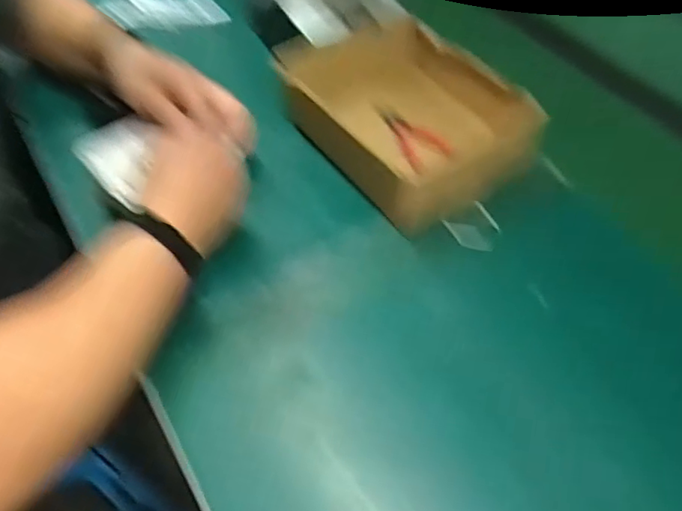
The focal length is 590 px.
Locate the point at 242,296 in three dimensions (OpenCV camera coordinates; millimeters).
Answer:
(-85, 35, 512)

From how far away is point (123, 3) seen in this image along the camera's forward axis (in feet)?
2.723

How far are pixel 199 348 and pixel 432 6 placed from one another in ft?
2.435

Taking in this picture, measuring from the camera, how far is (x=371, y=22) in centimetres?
65.2

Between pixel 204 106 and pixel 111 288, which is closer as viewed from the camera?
pixel 111 288

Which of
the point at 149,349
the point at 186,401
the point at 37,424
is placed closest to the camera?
the point at 37,424

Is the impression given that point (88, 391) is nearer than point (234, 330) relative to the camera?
Yes

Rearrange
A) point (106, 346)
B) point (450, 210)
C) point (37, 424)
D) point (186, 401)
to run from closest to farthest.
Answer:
point (37, 424) < point (106, 346) < point (186, 401) < point (450, 210)

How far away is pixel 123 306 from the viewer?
386 millimetres

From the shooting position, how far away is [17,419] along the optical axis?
329 mm

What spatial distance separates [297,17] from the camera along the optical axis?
0.637m

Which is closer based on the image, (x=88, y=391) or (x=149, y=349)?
(x=88, y=391)

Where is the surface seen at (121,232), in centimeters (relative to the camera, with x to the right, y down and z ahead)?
(-15.2, -1.6, 41.3)

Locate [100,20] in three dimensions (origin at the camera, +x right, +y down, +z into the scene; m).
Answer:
(-0.247, -0.241, 0.609)

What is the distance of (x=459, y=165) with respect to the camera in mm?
546

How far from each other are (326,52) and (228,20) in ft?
0.671

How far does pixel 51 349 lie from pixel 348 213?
293 millimetres

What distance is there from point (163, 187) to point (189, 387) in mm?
166

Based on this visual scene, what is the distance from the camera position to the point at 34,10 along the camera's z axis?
615mm

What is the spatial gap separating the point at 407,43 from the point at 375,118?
92mm

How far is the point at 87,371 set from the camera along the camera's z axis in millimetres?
362

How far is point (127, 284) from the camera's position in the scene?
15.47 inches

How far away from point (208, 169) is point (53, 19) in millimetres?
267
